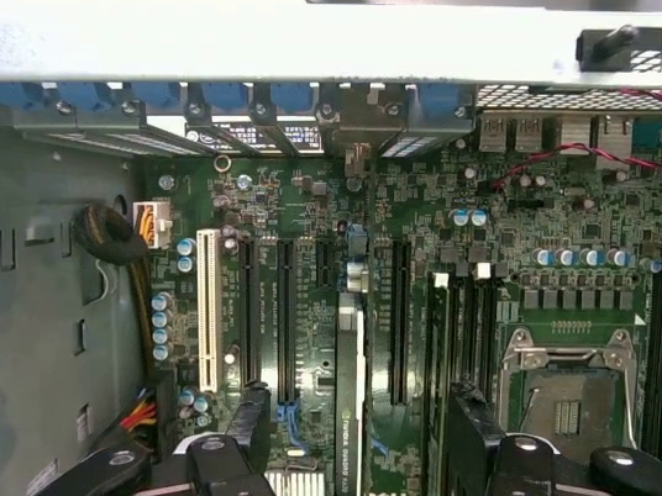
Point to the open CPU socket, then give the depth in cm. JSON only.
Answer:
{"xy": [563, 407], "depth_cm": 26.9}

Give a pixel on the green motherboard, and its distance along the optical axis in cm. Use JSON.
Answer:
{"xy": [310, 230], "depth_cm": 26.2}

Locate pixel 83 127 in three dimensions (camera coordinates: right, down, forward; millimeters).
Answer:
(-78, -38, 152)

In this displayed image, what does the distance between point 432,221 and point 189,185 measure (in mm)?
131

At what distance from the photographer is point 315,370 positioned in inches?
10.60

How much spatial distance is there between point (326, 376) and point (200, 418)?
0.074 m

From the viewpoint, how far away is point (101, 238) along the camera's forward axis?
200 mm

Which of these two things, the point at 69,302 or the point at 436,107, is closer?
the point at 436,107

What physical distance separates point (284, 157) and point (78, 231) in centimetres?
10.6

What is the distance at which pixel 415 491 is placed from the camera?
0.276 meters

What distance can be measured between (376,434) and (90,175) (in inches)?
7.82

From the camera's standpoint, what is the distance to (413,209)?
0.260 meters

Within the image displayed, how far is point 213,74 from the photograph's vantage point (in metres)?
0.110

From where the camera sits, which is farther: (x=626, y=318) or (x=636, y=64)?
(x=626, y=318)

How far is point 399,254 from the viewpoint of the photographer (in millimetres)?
256

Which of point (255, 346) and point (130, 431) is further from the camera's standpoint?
point (255, 346)

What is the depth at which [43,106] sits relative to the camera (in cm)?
14.7

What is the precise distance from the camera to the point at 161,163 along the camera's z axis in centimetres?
25.8

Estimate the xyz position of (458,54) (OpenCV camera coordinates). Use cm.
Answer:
(2.9, -4.3, 10.8)
